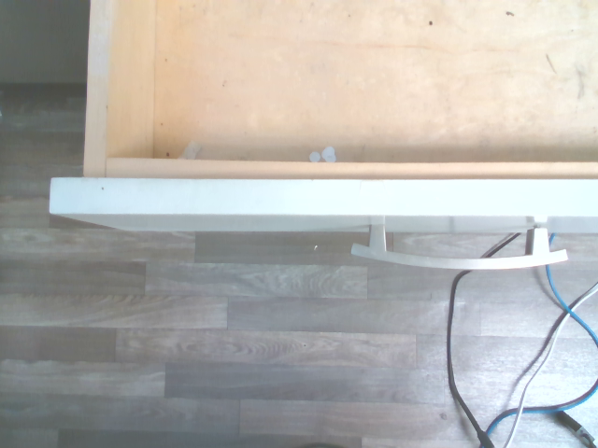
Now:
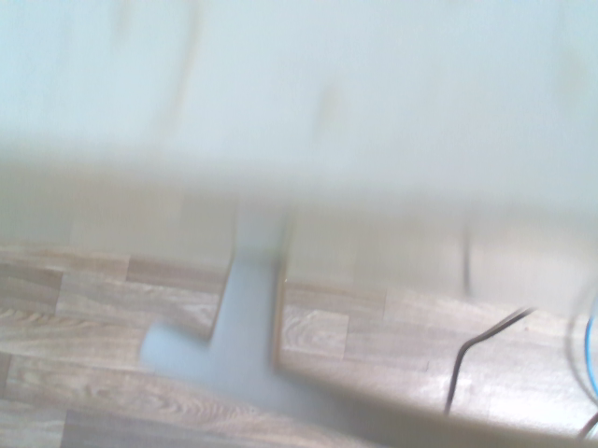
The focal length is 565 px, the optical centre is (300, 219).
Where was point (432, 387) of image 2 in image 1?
[436, 311]
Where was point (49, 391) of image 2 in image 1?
[149, 351]
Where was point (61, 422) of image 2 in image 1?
[162, 372]
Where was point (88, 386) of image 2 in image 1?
[179, 344]
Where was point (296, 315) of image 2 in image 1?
[328, 271]
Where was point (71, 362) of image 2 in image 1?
[163, 328]
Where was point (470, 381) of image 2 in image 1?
[464, 302]
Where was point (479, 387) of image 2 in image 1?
[471, 306]
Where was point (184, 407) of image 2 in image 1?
[253, 349]
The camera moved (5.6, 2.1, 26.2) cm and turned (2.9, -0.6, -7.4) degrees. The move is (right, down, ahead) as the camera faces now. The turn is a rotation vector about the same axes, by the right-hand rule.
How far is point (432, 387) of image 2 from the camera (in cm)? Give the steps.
In image 1: (436, 311)
Lens distortion: small
Corrected for the turn = (436, 311) rotated by (-2.9, 0.6, 7.4) degrees = (429, 358)
Shift in y = 358 - 387 = -29 px
Pixels from centre = 358 - 219 = 139 px
Depth = (focal length * move down - pixels from centre * move ahead) / shift = (565 * 2.1 - 139 * 26.2) / (-29) = (1186.5 - 3641.8) / (-29) = -2455.3 / (-29) = 84.7 cm
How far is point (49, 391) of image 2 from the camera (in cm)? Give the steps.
In image 1: (149, 351)
Lens distortion: small
Corrected for the turn = (149, 351) rotated by (-2.9, 0.6, 7.4) degrees = (136, 361)
Shift in x = 136 - 49 = 87 px
Pixels from centre = 136 - 300 = -164 px
Depth = (focal length * move right - pixels from centre * move ahead) / shift = (565 * 5.6 - (-164) * 26.2) / 87 = (3164 - (-4296.8)) / 87 = 7460.8 / 87 = 85.8 cm
